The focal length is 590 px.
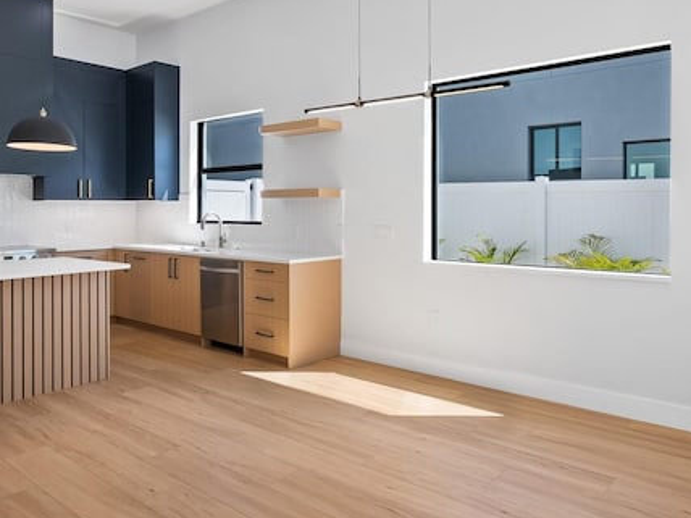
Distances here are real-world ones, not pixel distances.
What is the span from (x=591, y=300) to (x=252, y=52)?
389 cm

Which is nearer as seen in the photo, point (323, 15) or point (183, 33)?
point (323, 15)

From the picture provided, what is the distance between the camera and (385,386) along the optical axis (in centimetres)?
434

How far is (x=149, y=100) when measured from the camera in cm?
640

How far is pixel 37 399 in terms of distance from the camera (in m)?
4.07

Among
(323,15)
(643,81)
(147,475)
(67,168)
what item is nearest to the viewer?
(147,475)

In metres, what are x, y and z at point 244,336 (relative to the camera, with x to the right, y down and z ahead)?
(-0.87, 0.66, 5.17)

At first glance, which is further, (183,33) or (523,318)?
(183,33)

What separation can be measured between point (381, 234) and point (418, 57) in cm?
144

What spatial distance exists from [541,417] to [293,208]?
286cm

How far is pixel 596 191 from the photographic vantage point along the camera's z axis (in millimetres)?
4032

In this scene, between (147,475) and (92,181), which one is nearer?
(147,475)

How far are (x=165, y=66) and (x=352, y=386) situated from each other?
4.17 metres

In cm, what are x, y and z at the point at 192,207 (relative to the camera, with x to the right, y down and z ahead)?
(-170, -58, 655)

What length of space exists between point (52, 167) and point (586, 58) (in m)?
5.17

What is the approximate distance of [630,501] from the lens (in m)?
2.70

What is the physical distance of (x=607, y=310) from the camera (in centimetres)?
373

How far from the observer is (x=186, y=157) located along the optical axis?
6514mm

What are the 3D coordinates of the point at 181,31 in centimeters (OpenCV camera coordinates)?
(-185, -257, 650)

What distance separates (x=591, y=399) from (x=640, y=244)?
1036 mm

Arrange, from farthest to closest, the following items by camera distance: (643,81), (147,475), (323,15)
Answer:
(323,15) → (643,81) → (147,475)

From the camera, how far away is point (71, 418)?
12.1 feet

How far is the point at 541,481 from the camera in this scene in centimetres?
289
